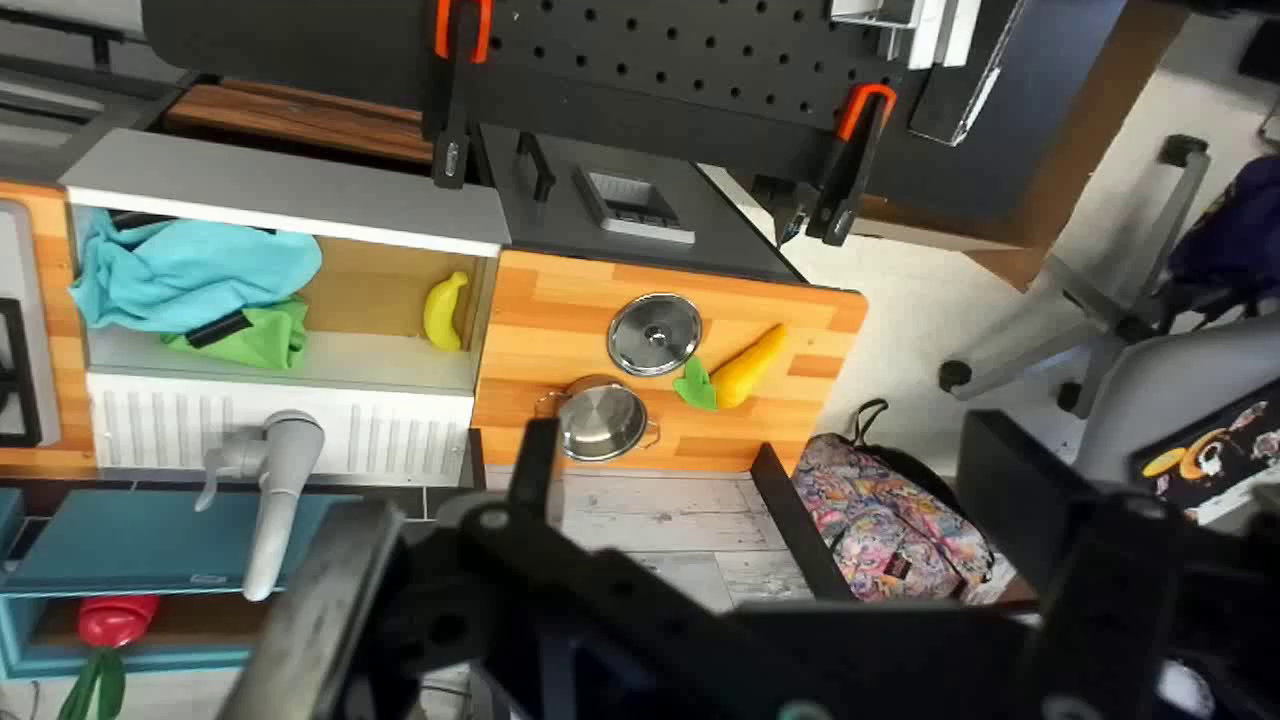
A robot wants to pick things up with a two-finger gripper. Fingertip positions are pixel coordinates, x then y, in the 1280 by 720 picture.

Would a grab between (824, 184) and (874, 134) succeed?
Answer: No

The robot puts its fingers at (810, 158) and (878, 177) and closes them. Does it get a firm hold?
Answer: Yes

